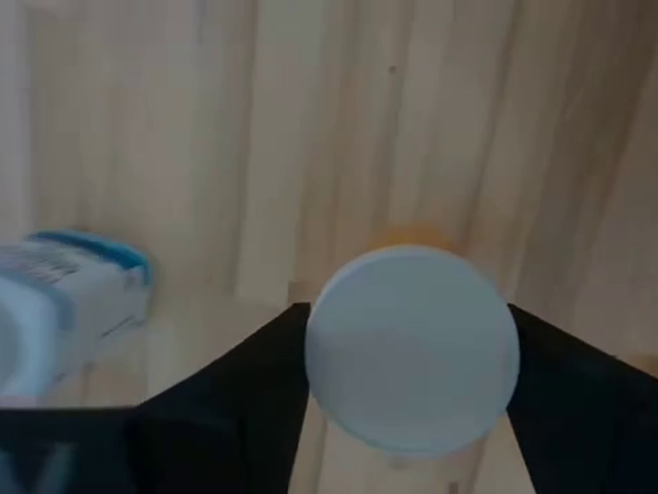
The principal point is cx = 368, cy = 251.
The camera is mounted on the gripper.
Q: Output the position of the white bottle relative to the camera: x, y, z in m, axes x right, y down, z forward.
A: (-0.103, 0.015, 0.134)
